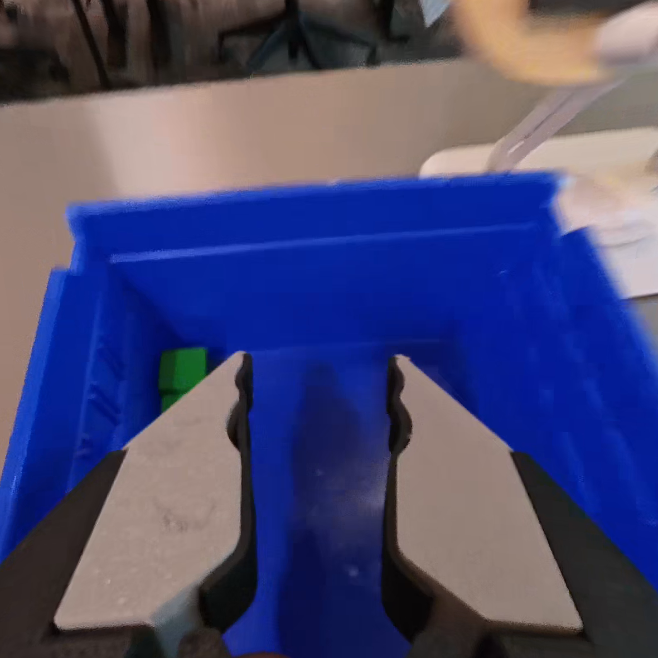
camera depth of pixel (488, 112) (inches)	17.1
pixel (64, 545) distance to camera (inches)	2.6
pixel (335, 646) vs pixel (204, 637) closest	pixel (204, 637)
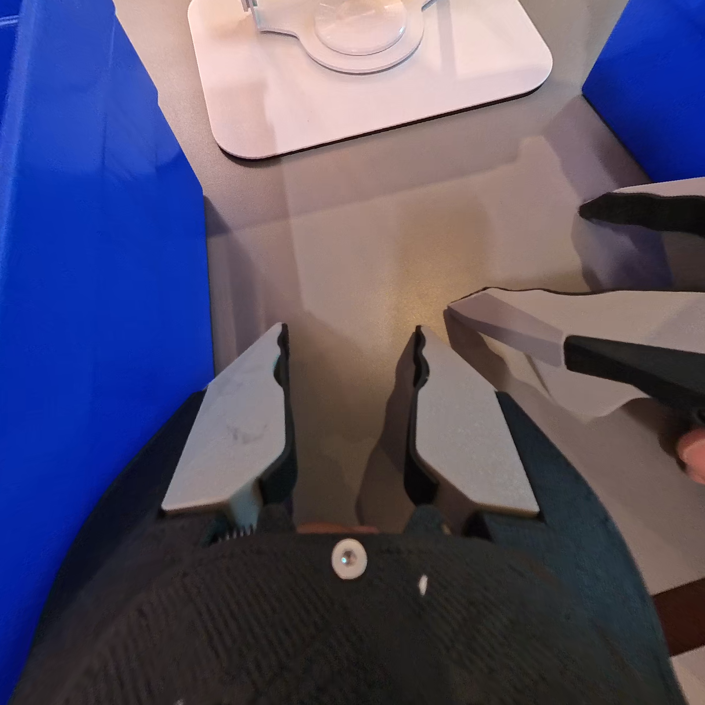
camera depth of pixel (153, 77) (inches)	8.1
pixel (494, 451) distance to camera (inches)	2.9
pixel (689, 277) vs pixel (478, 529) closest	pixel (478, 529)
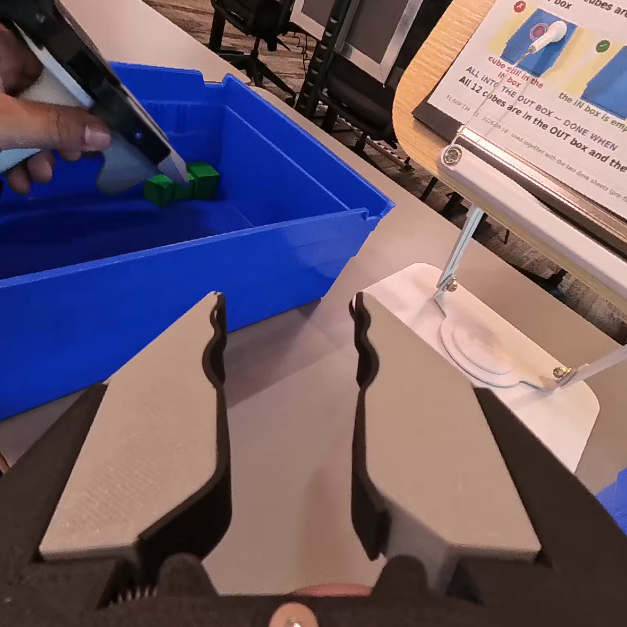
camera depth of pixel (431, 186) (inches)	85.6
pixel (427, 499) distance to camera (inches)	2.7
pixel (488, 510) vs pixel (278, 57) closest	pixel (488, 510)
